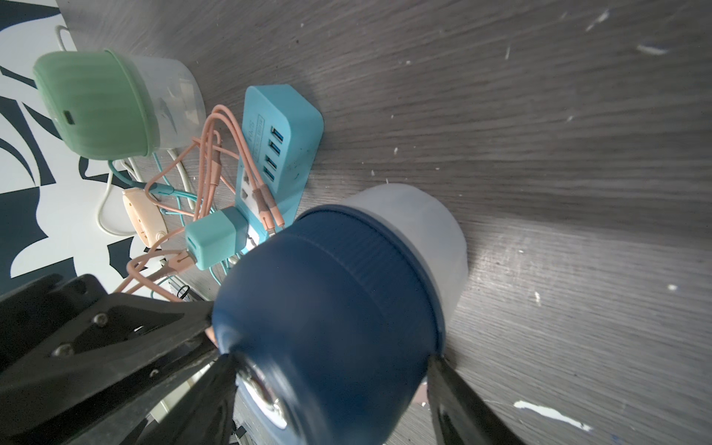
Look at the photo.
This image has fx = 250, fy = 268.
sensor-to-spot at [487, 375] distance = 16.3 centimeters
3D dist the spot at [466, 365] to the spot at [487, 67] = 16.9 centimeters
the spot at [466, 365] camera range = 17.1 centimeters
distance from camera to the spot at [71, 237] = 60.4 centimeters
